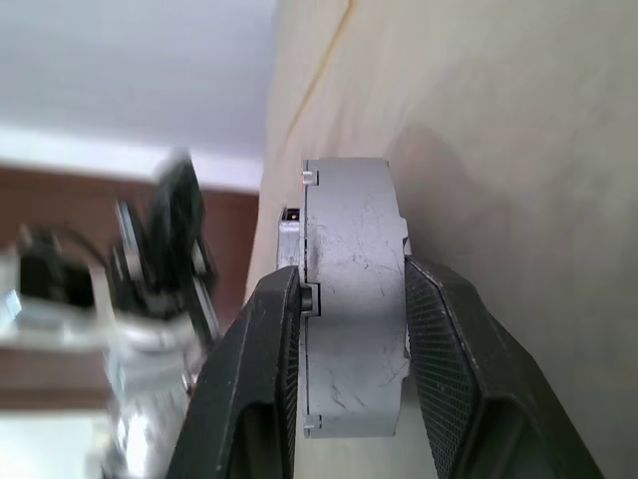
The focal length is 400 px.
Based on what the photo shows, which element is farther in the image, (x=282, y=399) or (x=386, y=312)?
(x=386, y=312)

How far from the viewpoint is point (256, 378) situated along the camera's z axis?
61mm

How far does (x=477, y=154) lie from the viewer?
11.9 cm

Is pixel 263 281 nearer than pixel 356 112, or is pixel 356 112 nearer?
pixel 263 281

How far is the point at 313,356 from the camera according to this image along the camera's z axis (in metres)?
0.094

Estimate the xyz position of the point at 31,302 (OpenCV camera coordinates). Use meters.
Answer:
(-0.158, 0.036, 0.216)

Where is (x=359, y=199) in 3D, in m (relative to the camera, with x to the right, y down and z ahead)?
(0.012, -0.011, 0.106)

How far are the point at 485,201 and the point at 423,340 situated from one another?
53 millimetres

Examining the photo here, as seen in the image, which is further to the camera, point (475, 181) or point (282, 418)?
point (475, 181)

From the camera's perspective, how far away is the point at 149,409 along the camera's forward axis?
274 millimetres

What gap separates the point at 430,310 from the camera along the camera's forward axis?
0.077m

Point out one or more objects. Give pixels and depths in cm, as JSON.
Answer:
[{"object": "motor housing", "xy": [290, 233], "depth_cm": 10.9}]

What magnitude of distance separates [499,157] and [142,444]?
11.74 inches

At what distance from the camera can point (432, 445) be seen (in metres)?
0.078

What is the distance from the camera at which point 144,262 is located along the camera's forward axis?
0.229m

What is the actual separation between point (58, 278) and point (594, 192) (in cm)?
26.4

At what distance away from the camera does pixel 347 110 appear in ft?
0.877
